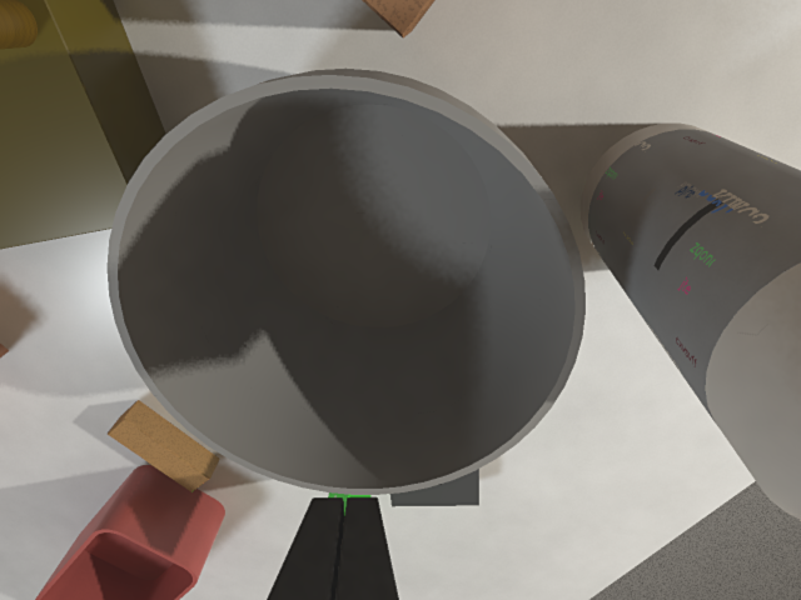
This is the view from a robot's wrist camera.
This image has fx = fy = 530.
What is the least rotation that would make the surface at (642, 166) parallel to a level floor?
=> approx. 90°
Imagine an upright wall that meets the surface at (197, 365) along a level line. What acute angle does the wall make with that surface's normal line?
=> approx. 87°
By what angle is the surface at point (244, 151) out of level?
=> approx. 72°
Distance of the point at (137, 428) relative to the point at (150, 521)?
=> approx. 6 centimeters
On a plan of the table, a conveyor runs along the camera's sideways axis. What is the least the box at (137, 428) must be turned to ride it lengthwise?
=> approx. 47°
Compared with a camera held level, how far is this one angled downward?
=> approx. 61°
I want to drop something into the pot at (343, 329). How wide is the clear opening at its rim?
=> approx. 15 centimeters
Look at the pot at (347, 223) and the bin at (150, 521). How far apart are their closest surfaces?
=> approx. 15 centimeters
